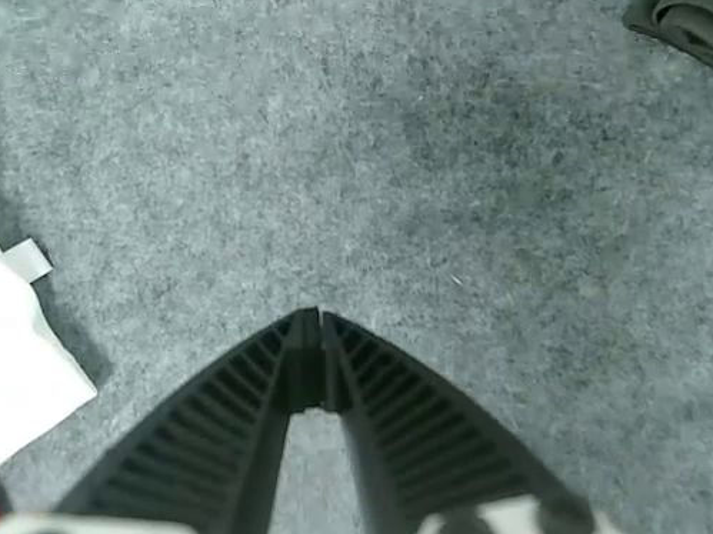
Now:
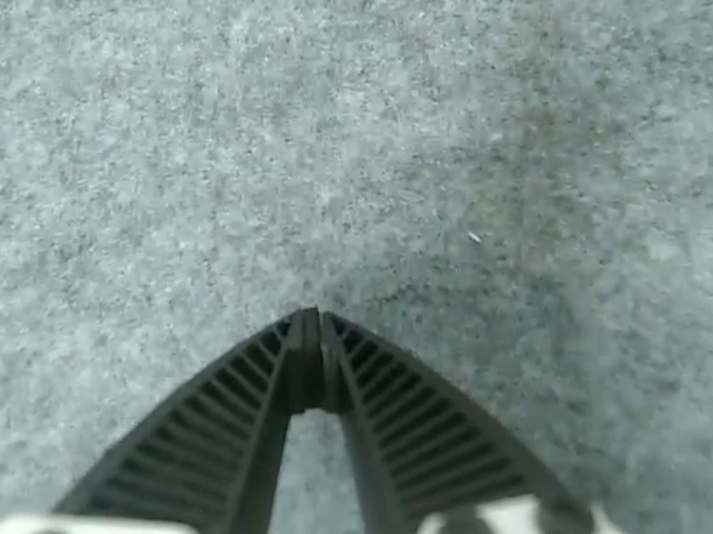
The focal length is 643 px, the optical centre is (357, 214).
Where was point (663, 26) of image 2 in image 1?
[608, 110]
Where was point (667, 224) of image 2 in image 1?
[594, 271]
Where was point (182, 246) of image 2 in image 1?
[244, 286]
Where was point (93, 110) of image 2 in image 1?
[163, 176]
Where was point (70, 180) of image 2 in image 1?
[153, 234]
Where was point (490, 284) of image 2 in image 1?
[466, 314]
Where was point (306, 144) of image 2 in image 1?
[332, 206]
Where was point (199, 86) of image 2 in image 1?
[246, 156]
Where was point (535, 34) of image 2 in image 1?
[509, 115]
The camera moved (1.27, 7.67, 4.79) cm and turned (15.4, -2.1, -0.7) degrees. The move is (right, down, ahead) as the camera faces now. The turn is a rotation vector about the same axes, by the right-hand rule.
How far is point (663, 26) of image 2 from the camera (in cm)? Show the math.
Same point in image 1: (608, 110)
Lens distortion: small
Corrected for the turn = (608, 110) rotated by (-15.4, 2.1, 0.7) degrees = (634, 287)
Disparity in y = 287 − 26 = 261 px
Pixels from centre = 287 − 214 = 73 px
Depth = (focal length × move down − pixels from centre × move ahead) / disparity = (643 × 7.67 − 73 × 4.79) / 261 = (4931.81 − 349.67) / 261 = 4582.14 / 261 = 17.6 cm
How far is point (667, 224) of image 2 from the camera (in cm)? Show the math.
Same point in image 1: (594, 271)
Lens distortion: small
Corrected for the turn = (594, 271) rotated by (-15.4, 2.1, 0.7) degrees = (636, 460)
Disparity in y = 460 − 224 = 236 px
Pixels from centre = 460 − 214 = 246 px
Depth = (focal length × move down − pixels from centre × move ahead) / disparity = (643 × 7.67 − 246 × 4.79) / 236 = (4931.81 − 1178.34) / 236 = 3753.47 / 236 = 15.9 cm
